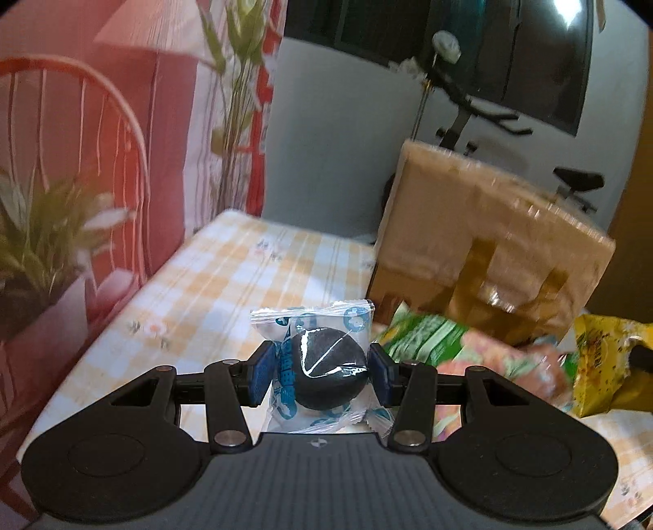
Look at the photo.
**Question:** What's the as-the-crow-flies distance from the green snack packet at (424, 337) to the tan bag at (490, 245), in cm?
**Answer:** 13.6

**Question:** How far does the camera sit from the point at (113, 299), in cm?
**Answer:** 35.2

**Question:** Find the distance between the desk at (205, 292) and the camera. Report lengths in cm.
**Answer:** 38.3

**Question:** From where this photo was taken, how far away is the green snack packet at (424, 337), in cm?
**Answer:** 25.1

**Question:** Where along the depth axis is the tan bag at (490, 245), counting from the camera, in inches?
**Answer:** 11.6

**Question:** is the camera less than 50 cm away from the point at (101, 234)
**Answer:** yes

